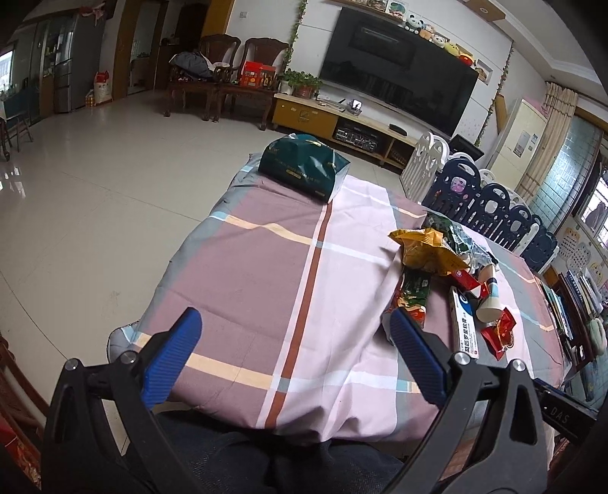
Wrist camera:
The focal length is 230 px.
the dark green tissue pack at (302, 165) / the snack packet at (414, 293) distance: 11.4 inches
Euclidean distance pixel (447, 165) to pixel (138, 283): 72.7 inches
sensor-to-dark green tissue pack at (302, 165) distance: 16.3 inches
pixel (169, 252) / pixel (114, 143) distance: 59.7 inches
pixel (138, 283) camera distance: 30.2 inches
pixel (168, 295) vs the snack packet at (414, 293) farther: the snack packet at (414, 293)
